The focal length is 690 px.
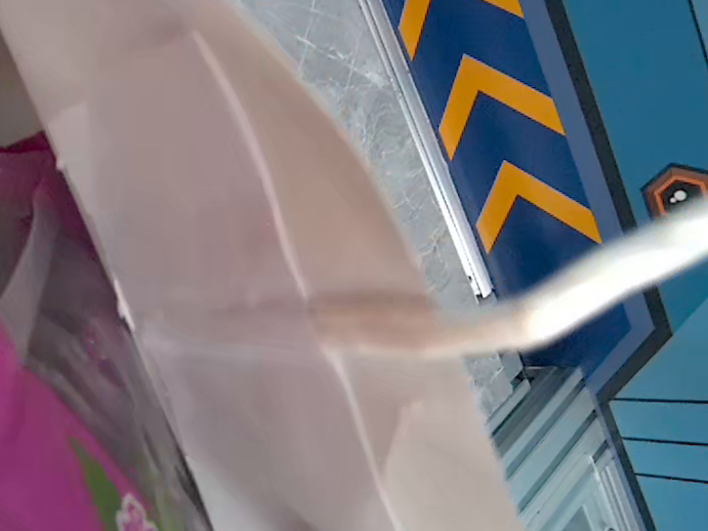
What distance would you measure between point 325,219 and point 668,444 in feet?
2.09

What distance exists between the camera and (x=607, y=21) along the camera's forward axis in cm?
52.6

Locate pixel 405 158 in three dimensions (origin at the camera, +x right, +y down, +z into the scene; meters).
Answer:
(0.028, -0.068, 0.530)

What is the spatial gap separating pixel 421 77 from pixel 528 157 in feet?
0.34

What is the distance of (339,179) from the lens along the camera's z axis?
0.07 metres

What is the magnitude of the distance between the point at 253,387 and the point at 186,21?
4.2 centimetres

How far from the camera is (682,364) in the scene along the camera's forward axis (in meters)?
0.61

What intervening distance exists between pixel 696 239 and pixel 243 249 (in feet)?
0.13

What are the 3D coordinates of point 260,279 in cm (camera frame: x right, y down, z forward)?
(-1.1, 0.1, 8.1)

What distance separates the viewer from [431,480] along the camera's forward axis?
8.3 centimetres

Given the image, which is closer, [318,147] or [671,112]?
[318,147]

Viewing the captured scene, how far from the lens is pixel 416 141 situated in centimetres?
54.2

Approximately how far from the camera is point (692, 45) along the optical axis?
1.667ft

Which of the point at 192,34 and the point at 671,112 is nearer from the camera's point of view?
the point at 192,34

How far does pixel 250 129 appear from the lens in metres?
0.07

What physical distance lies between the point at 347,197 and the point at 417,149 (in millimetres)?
480

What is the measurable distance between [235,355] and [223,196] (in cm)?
2.1

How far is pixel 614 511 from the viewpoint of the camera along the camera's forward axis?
676mm

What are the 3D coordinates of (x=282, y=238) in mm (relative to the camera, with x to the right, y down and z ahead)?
(-8, -3, 76)

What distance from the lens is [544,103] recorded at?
1.878 feet
